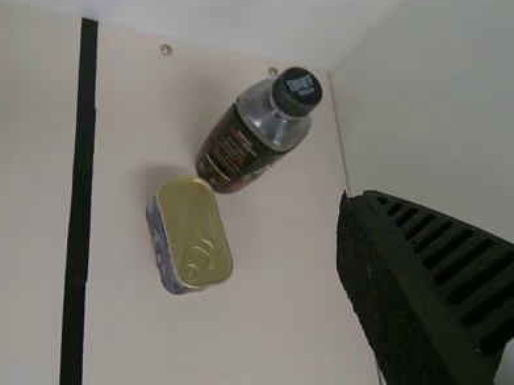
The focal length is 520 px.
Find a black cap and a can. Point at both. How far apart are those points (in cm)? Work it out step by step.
Black cap: pixel (296, 90), depth ≈ 41.7 cm
Can: pixel (193, 260), depth ≈ 45.2 cm
Difference across the image ≈ 16.6 cm
Depth difference = 45.2 − 41.7 = 3.5 cm
Total distance = √(difference across the image² + depth difference²) = √(16.6² + 3.5²) = 17.0 cm
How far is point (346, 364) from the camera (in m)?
0.52
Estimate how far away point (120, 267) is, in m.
0.47
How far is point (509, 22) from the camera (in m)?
0.44
